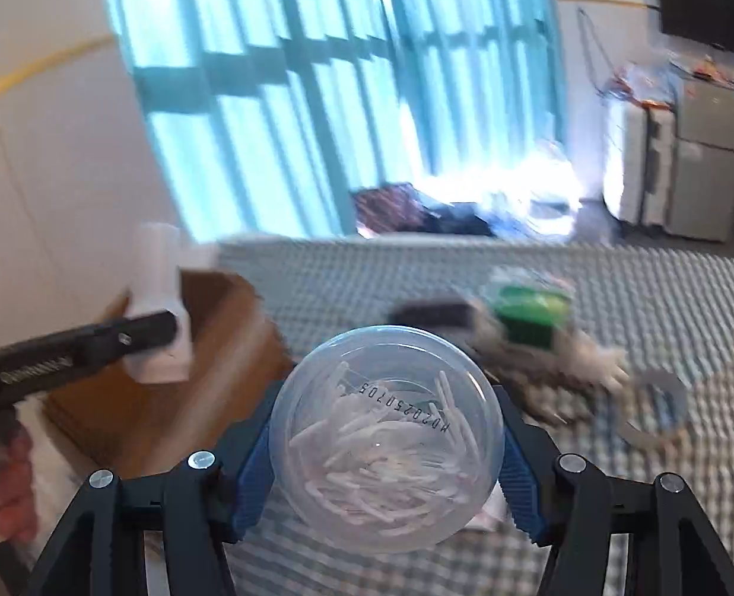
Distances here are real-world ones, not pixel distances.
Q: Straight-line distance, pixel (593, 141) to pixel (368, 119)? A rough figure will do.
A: 116 cm.
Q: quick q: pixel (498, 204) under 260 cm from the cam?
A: Yes.
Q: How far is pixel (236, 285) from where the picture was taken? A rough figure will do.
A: 36 cm.
